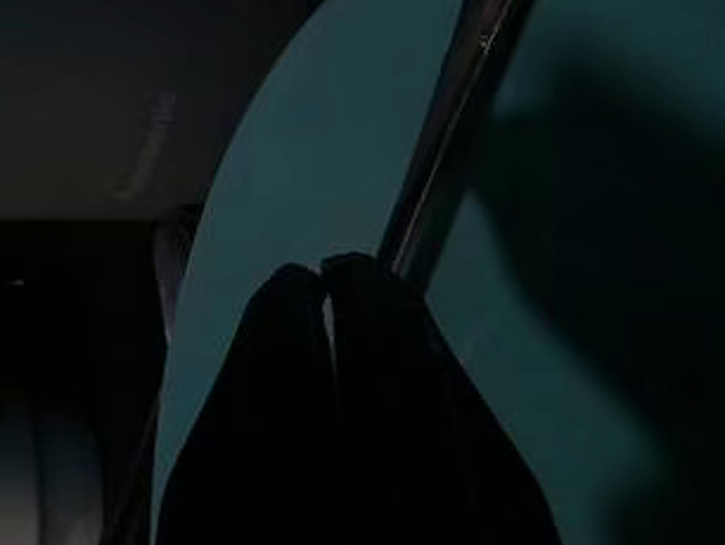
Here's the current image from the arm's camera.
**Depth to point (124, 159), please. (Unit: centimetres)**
about 21.1 cm

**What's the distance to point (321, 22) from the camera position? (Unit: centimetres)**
about 17.1 cm

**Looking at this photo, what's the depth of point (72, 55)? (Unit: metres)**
about 0.176 m

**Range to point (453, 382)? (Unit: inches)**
about 3.3 in

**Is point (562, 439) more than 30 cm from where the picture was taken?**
no

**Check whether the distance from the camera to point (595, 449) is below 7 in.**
yes

